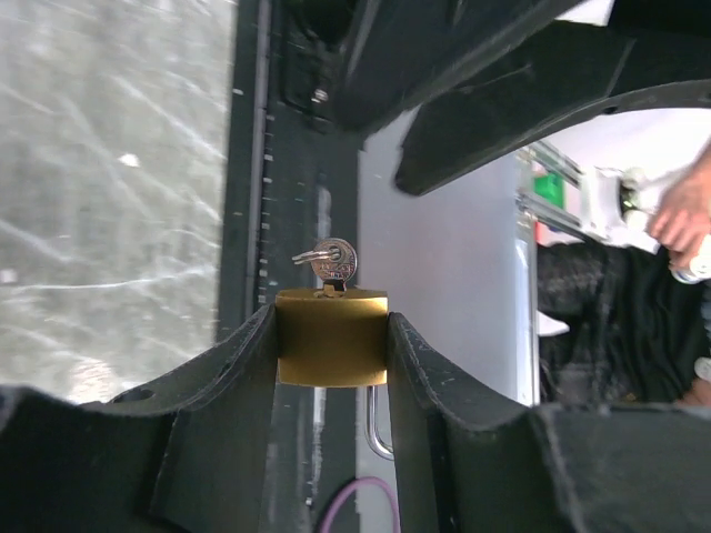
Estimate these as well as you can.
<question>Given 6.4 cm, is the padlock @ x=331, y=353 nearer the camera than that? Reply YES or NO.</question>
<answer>NO</answer>
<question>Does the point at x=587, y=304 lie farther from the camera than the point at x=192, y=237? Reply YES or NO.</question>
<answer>YES</answer>
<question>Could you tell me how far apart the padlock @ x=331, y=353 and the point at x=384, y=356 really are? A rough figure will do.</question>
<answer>roughly 2 cm</answer>
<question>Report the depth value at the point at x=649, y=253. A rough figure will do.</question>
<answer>roughly 96 cm</answer>
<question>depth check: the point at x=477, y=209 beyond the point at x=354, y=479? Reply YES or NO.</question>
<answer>YES</answer>
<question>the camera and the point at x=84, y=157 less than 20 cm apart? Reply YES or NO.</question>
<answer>NO</answer>
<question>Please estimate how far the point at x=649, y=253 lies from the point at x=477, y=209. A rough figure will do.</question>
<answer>roughly 58 cm</answer>
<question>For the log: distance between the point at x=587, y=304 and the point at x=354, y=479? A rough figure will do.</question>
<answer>roughly 71 cm</answer>
